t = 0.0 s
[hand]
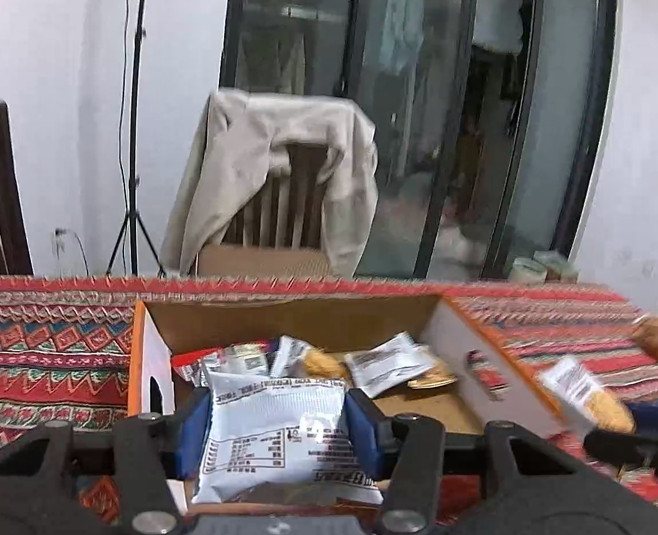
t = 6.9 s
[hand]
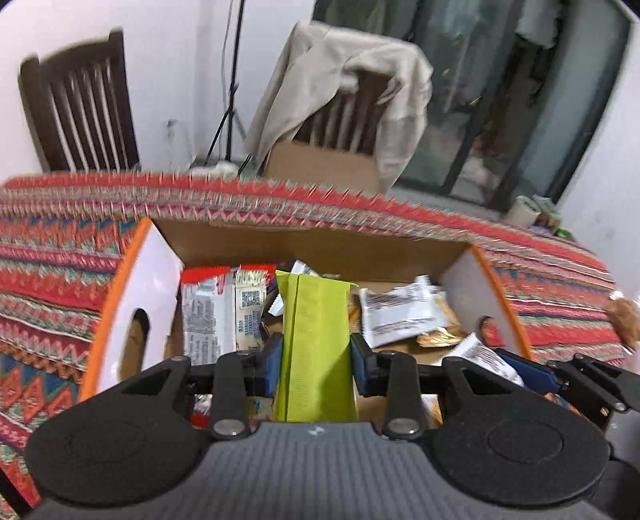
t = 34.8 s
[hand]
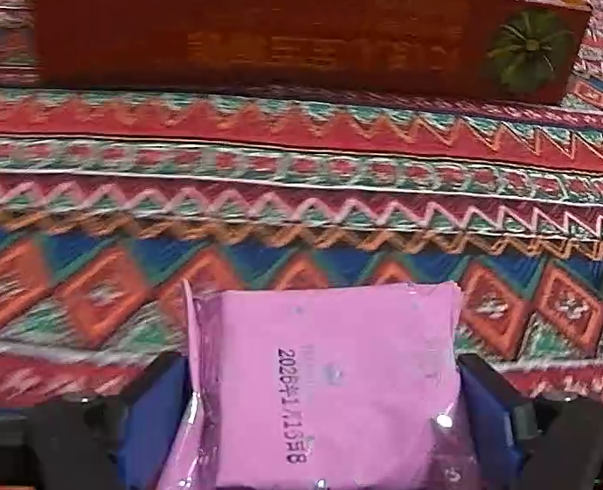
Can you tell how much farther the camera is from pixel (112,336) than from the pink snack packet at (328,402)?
3.1 in
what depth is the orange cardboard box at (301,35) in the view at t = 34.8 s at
13.1 in
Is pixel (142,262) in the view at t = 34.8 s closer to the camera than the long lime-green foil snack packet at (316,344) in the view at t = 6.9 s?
no
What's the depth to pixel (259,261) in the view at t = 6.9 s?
10.7 in
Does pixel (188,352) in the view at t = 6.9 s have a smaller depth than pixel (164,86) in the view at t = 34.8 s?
yes
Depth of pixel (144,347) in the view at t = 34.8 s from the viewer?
8.1 in
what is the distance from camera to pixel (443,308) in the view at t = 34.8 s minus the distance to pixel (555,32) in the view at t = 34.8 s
-8.0 in
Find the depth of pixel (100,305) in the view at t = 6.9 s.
9.0 in
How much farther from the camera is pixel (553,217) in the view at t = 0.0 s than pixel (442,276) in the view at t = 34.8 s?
87.2 in
